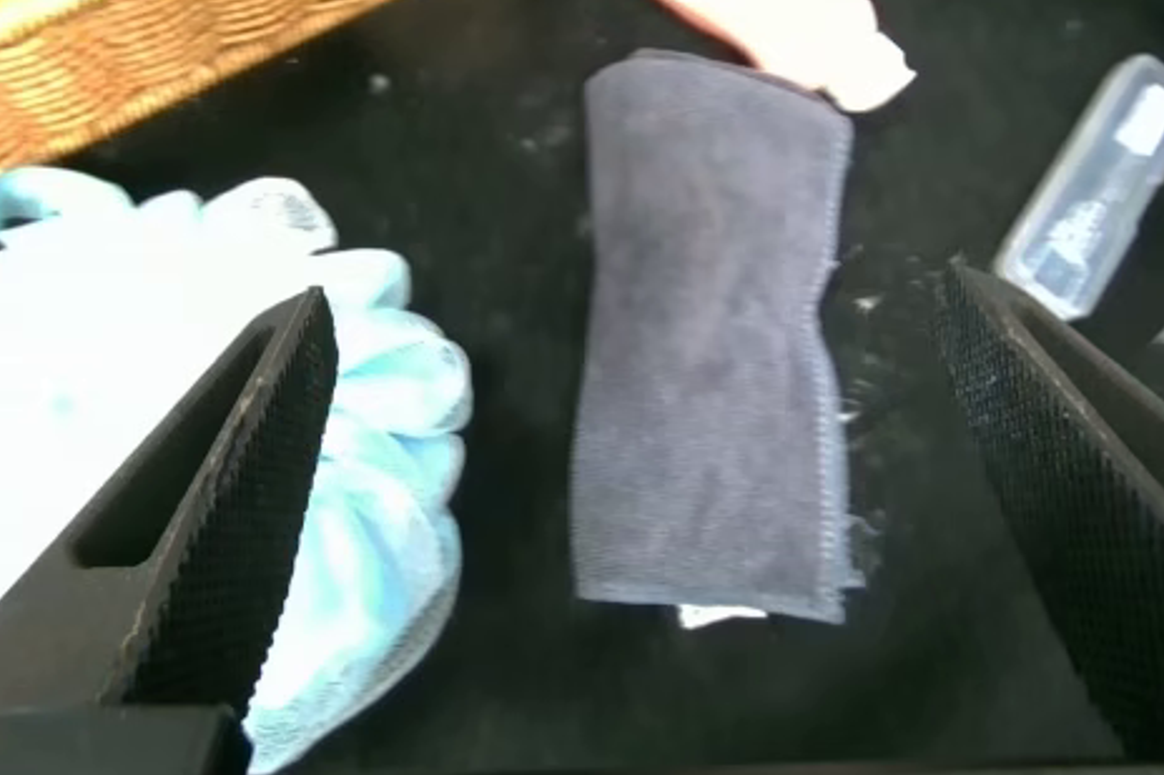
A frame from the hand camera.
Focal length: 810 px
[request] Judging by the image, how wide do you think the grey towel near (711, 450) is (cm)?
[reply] 7.8 cm
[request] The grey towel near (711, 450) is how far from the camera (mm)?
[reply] 252 mm
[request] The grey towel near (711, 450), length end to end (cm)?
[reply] 17.2 cm
